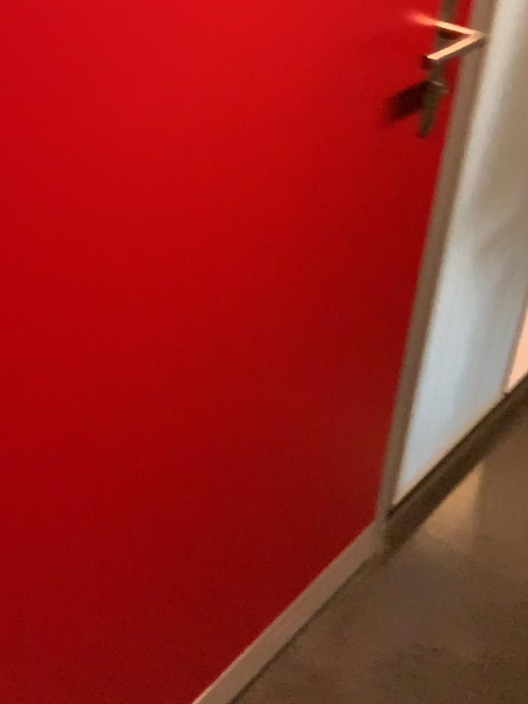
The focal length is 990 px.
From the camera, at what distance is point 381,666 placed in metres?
1.76

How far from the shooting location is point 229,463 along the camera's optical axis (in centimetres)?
133

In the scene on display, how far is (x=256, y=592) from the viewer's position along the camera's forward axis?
161cm

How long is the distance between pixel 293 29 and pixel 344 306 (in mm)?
492

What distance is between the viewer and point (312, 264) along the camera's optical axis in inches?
50.1

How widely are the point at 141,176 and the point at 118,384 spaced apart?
9.3 inches

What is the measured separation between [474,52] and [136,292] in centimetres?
69

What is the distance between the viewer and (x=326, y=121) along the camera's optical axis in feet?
3.75

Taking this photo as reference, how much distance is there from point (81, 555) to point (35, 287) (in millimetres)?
388

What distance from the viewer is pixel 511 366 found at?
91.4 inches

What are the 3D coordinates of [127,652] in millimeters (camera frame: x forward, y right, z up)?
(1332, -180, -392)

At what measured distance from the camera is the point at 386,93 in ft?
4.05

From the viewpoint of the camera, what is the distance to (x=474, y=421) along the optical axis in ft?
7.36

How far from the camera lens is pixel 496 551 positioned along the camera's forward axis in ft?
6.50

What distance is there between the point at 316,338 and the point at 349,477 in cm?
41

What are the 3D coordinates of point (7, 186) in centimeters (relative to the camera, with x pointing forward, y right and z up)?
(78, -21, 13)

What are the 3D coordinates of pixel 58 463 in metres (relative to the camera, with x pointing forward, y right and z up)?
(1.01, -0.21, -0.11)
